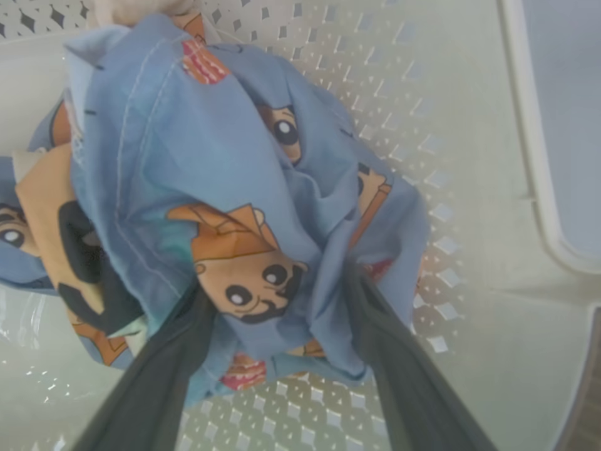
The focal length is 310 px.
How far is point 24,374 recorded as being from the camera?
161mm

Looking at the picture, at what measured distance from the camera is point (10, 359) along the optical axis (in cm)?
15.8

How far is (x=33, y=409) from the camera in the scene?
16.3 centimetres

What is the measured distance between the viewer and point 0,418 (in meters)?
0.16

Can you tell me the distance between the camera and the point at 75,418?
16.9 centimetres

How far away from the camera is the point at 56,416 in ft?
0.55
